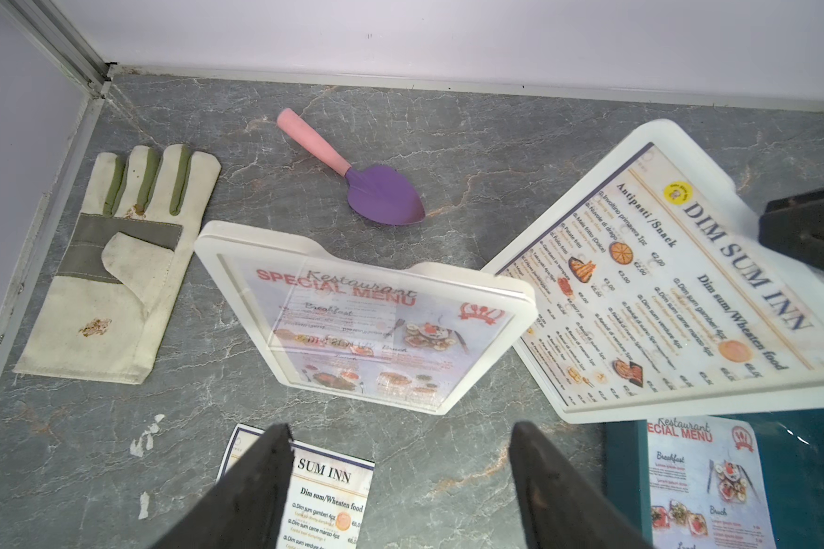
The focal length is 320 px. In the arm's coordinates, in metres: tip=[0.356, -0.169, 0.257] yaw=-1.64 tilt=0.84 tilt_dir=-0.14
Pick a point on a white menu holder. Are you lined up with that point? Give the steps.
White menu holder: pixel (358, 331)
Where the gripper would land if it went straight down: (376, 409)
Error right in the image ~ -0.016 m
Error up in the image ~ 0.047 m
Image right, in the arm's axes = (cos(yaw), sin(yaw)) = (cos(-1.64), sin(-1.64)) = (-0.069, -0.998)
Image up, in the arm's axes = (-sin(yaw), cos(yaw)) = (0.998, -0.069)
Move = error right * image right + error up * image up = -0.016 * (-0.069, -0.998) + 0.047 * (0.998, -0.069) = (0.048, 0.013) m
Goal = tip + move = (0.356, -0.169) + (0.048, 0.013) = (0.404, -0.156) m
Distance to move = sqrt(0.048**2 + 0.013**2) = 0.050 m
Lined up (within 0.02 m)? 0.050 >= 0.02, so no
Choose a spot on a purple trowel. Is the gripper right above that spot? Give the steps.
Purple trowel: pixel (382, 196)
Where the gripper would land if it went straight down: (376, 409)
Error right in the image ~ 0.003 m
Error up in the image ~ 0.227 m
Image right, in the arm's axes = (cos(yaw), sin(yaw)) = (cos(-1.64), sin(-1.64)) = (-0.069, -0.998)
Image up, in the arm's axes = (-sin(yaw), cos(yaw)) = (0.998, -0.069)
Move = error right * image right + error up * image up = 0.003 * (-0.069, -0.998) + 0.227 * (0.998, -0.069) = (0.226, -0.019) m
Goal = tip + move = (0.356, -0.169) + (0.226, -0.019) = (0.582, -0.188) m
Distance to move = sqrt(0.226**2 + (-0.019)**2) = 0.227 m
Lined up (within 0.02 m)? 0.227 >= 0.02, so no
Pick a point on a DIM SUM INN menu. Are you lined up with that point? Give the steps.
DIM SUM INN menu: pixel (330, 477)
Where the gripper would land if it went straight down: (376, 409)
Error right in the image ~ -0.044 m
Error up in the image ~ -0.056 m
Image right, in the arm's axes = (cos(yaw), sin(yaw)) = (cos(-1.64), sin(-1.64)) = (-0.069, -0.998)
Image up, in the arm's axes = (-sin(yaw), cos(yaw)) = (0.998, -0.069)
Move = error right * image right + error up * image up = -0.044 * (-0.069, -0.998) + (-0.056) * (0.998, -0.069) = (-0.053, 0.048) m
Goal = tip + move = (0.356, -0.169) + (-0.053, 0.048) = (0.303, -0.121) m
Distance to move = sqrt((-0.053)**2 + 0.048**2) = 0.072 m
Lined up (within 0.02 m)? 0.072 >= 0.02, so no
